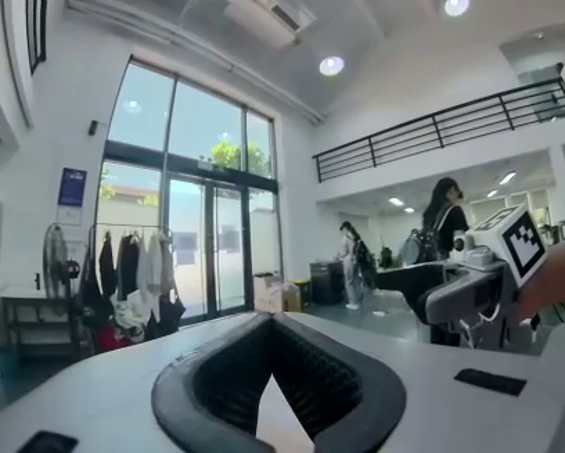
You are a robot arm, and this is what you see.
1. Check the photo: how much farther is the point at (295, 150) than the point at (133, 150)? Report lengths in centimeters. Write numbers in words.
Two hundred sixty-three centimetres
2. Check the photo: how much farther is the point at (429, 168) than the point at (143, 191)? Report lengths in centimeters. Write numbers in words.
One hundred fourteen centimetres
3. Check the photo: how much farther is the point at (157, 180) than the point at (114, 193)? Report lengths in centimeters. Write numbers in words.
Fifty-one centimetres
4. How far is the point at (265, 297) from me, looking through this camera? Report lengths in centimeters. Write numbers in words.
Three hundred seventy-seven centimetres
